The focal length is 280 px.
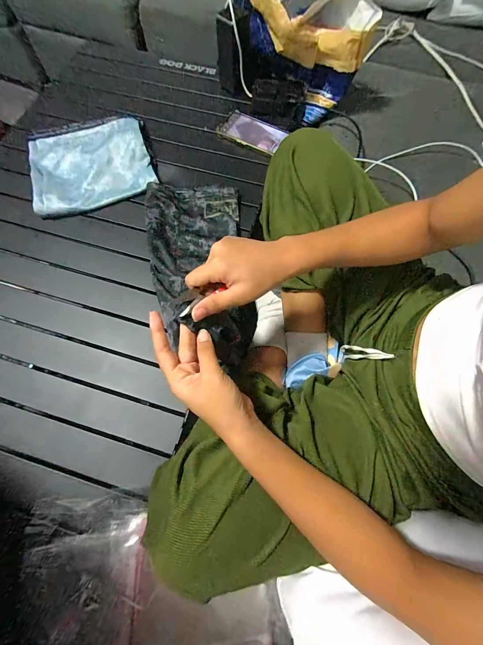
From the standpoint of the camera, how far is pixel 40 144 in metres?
0.585

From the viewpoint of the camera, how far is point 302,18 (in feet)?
1.964

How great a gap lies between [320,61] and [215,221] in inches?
18.01

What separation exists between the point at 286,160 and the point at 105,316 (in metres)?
0.378

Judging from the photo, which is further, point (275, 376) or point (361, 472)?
point (275, 376)

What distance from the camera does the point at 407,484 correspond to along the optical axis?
0.342 m

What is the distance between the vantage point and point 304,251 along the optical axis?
1.016 feet

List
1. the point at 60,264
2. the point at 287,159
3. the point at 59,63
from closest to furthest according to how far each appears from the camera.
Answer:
the point at 287,159 → the point at 60,264 → the point at 59,63

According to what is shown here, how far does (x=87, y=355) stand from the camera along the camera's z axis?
0.451 meters

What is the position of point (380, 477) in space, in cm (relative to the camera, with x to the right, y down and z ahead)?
(16.9, 18.8, 33.9)

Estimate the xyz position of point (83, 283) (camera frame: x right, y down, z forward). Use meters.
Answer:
(-0.279, -0.070, 0.495)

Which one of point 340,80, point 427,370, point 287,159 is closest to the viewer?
point 427,370

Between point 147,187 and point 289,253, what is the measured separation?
38.4cm

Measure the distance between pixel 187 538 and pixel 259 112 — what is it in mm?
846

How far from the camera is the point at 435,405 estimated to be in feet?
1.023

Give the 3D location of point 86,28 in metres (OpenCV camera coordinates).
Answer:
(-0.572, -1.083, 1.029)

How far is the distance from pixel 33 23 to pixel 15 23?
0.287 ft

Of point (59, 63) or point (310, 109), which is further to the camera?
point (59, 63)

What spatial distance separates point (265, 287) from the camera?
30.1 cm

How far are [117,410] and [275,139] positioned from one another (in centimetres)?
61.5

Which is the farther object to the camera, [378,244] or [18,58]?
[18,58]

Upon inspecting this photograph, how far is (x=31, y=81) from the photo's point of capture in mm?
1292

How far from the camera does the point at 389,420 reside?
35.9 cm
